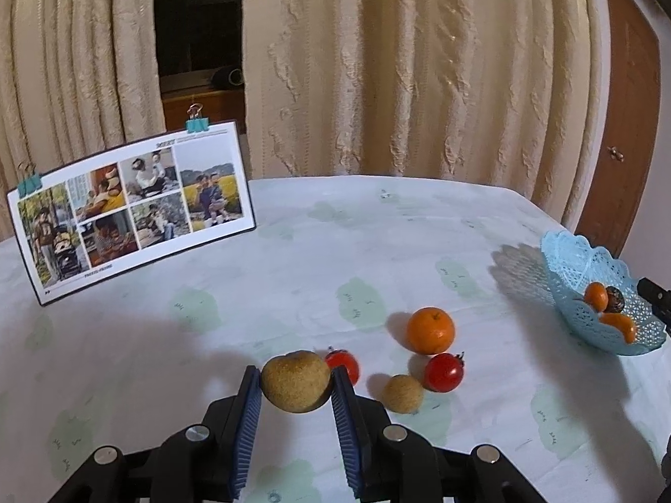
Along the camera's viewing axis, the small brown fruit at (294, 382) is 11.0 centimetres out.
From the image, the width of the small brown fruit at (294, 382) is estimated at 2.6 centimetres.
